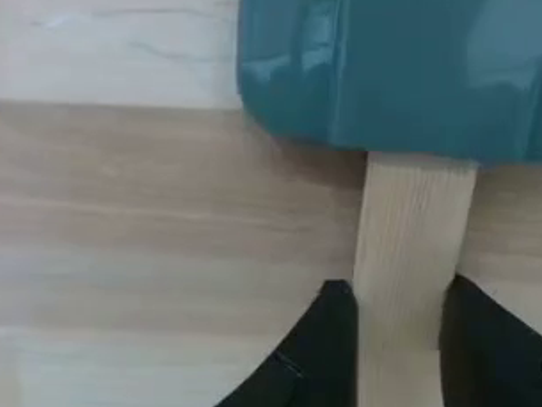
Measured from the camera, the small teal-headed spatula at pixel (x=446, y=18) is 0.077 meters away.
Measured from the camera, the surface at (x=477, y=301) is 0.088 meters away.
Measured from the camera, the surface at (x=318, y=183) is 0.090 meters away.
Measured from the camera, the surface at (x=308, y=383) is 0.067 meters away.
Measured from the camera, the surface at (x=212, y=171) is 0.090 meters away.
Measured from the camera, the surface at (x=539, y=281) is 0.093 meters away.
